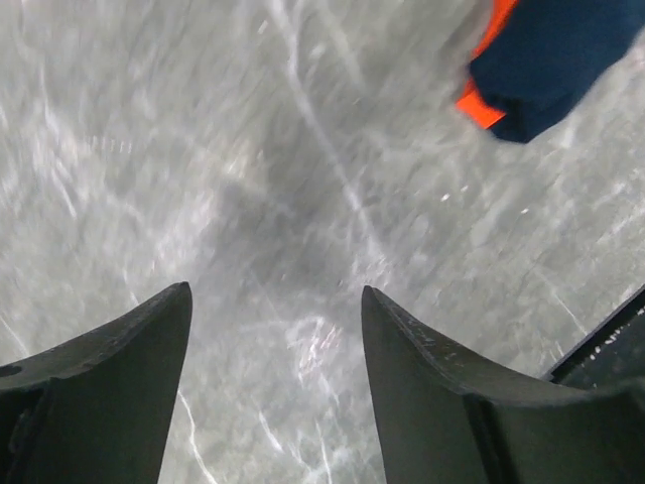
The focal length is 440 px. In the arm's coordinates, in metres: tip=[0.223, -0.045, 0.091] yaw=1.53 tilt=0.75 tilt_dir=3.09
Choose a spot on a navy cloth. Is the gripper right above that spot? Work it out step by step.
Navy cloth: pixel (566, 37)
Spot straight below the gripper: (282, 255)
Offset right in the picture ≈ 0.116 m
Offset up in the picture ≈ 0.097 m
Picture right, in the arm's axes = (cos(yaw), sin(yaw)) = (cos(1.53), sin(1.53)) = (0.041, 0.999)
Picture up, in the arm's axes = (-sin(yaw), cos(yaw)) = (-0.999, 0.041)
Move = offset right × picture right + offset up × picture up = 0.116 × (0.041, 0.999) + 0.097 × (-0.999, 0.041) = (-0.092, 0.120) m
New position = tip + move = (0.223, -0.045) + (-0.092, 0.120) = (0.131, 0.075) m
Distance to move = √((-0.092)² + 0.120²) = 0.151 m
Lined up (within 0.02 m)? 0.151 ≥ 0.02, so no
